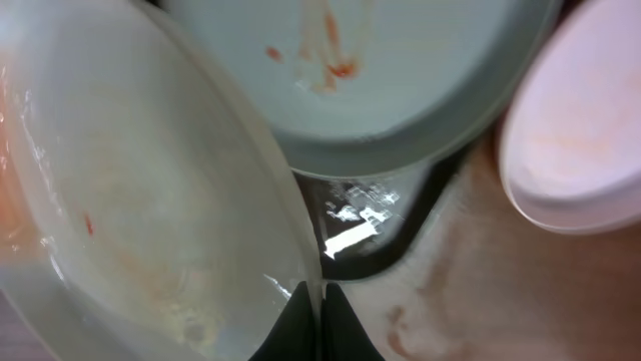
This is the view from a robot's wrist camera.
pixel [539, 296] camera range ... 318 millimetres
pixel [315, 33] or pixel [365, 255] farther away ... Pixel [365, 255]
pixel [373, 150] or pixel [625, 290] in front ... Pixel [373, 150]
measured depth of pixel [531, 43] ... 183 millimetres
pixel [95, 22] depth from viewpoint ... 96 millimetres
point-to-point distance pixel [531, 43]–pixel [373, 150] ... 108 millimetres
